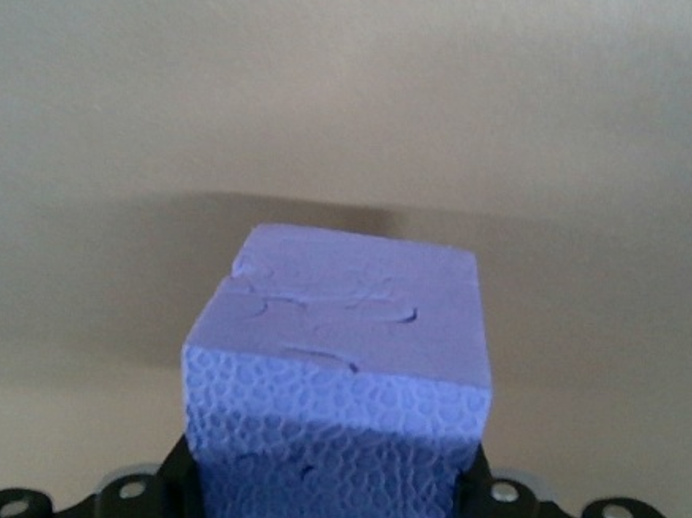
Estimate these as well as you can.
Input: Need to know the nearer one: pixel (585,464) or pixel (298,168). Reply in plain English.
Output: Pixel (298,168), it seems.
